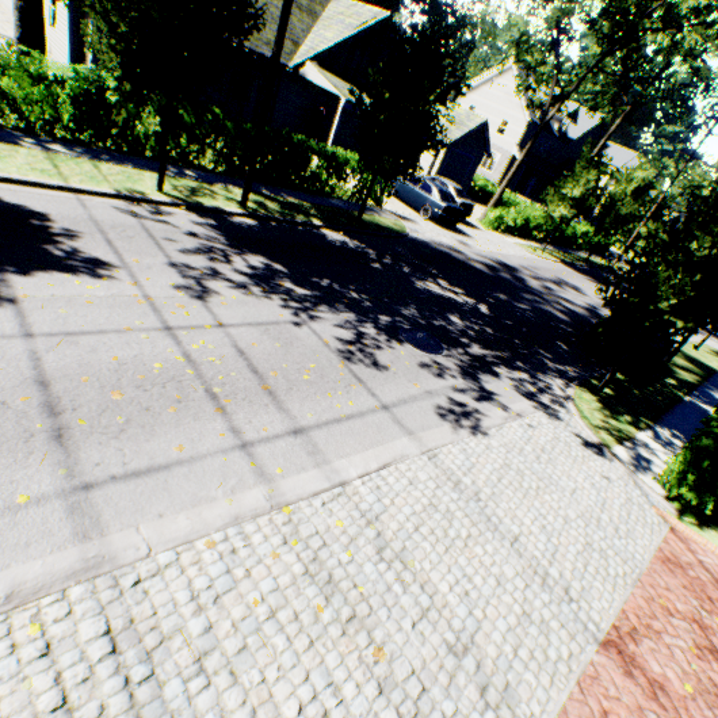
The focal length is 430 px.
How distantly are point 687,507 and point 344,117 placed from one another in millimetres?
27972

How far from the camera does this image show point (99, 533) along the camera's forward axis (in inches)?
160

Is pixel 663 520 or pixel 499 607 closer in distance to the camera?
pixel 499 607

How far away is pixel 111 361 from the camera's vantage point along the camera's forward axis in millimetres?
6022

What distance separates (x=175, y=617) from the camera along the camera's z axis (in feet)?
12.1

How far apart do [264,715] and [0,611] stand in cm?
219

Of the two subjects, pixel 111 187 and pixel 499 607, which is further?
pixel 111 187

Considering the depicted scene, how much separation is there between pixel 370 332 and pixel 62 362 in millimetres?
5703

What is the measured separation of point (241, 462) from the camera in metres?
5.35

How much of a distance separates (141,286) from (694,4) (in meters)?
27.0

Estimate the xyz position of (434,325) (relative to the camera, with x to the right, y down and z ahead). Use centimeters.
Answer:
(198, -85, 1135)

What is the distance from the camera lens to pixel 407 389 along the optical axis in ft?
27.0

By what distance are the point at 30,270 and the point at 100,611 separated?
19.0ft

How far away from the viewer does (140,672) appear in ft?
10.8

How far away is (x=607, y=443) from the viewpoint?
30.4ft

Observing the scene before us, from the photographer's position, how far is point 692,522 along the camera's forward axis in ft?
26.2

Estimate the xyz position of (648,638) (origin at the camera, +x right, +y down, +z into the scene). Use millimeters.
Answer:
(3720, 3597, 5261)

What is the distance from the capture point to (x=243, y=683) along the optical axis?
11.2 ft

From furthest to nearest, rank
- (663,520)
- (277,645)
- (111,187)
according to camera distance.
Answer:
1. (111,187)
2. (663,520)
3. (277,645)

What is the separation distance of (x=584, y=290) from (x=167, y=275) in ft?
72.6

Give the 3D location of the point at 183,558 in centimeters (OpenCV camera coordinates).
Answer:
(-168, 193, 412)

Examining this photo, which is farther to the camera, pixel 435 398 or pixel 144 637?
pixel 435 398

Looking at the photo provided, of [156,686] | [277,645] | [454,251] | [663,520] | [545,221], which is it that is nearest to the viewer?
[156,686]
